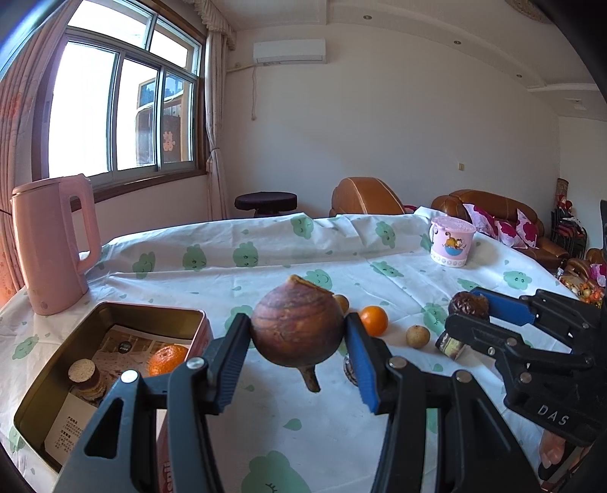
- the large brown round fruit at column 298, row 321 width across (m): 0.045
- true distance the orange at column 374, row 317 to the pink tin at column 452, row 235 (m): 0.280
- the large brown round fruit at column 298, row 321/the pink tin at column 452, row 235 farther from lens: pink tin
